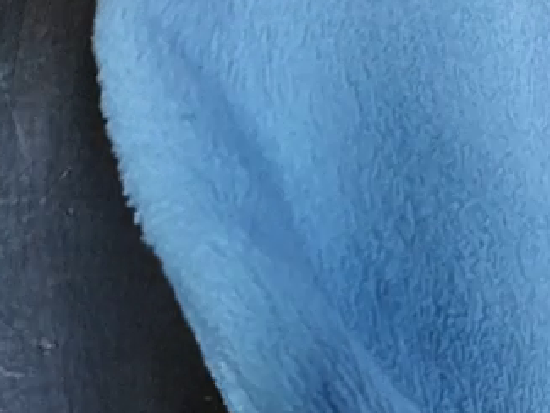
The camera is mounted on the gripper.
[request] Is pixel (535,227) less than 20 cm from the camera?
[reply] yes
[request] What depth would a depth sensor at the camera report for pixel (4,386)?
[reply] 10.6 cm or so.
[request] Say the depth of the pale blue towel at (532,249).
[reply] The pale blue towel at (532,249) sits about 12.3 cm away.
